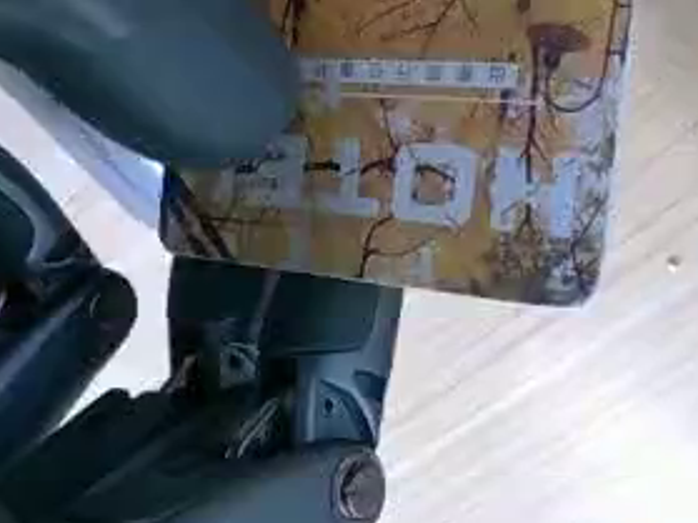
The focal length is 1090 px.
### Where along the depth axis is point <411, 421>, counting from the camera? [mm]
271 mm

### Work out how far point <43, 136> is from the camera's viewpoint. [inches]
7.4 in

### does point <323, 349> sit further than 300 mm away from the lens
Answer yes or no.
no

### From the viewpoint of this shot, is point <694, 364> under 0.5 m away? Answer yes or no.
yes

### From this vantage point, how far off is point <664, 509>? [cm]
33.5 cm

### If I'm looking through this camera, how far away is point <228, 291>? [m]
0.137 m

